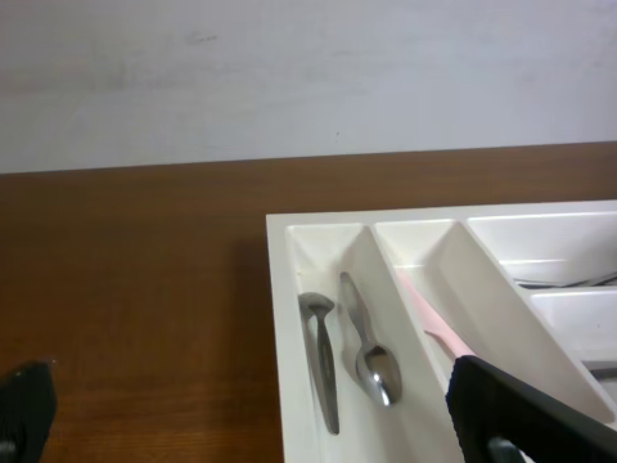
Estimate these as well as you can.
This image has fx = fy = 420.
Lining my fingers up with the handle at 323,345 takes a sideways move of 51 millimetres right.
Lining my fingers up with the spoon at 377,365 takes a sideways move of 85 millimetres right.
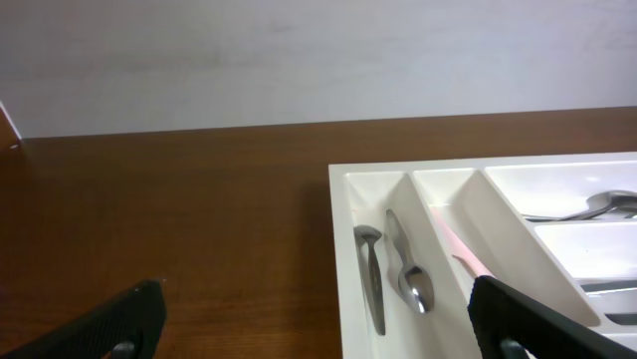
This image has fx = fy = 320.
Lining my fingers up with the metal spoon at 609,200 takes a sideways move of 337 millimetres right.
